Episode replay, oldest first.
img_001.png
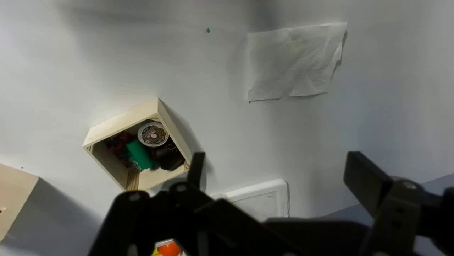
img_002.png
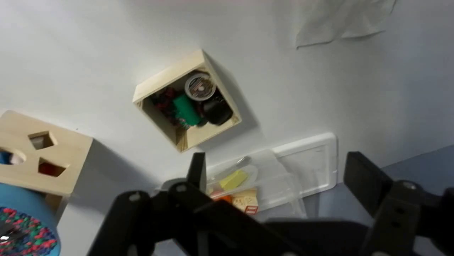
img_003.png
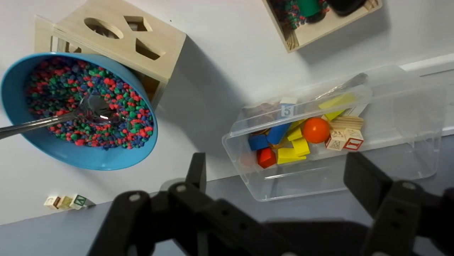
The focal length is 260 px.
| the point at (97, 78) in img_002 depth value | 0.434m |
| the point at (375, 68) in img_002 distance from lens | 0.519m |
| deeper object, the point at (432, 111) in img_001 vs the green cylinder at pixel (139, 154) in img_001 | the point at (432, 111) in img_001 |
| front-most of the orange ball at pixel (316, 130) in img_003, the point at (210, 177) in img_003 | the orange ball at pixel (316, 130) in img_003 |
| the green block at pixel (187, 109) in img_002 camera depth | 0.457m |
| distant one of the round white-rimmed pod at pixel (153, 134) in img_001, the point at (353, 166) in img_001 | the round white-rimmed pod at pixel (153, 134) in img_001 |
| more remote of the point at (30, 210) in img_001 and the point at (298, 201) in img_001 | the point at (298, 201) in img_001 |
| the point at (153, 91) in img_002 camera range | 0.400m |
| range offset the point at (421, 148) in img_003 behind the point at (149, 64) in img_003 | 0.198m |
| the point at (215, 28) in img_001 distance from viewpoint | 0.425m |
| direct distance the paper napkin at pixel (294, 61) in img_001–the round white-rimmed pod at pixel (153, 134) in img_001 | 0.287m |
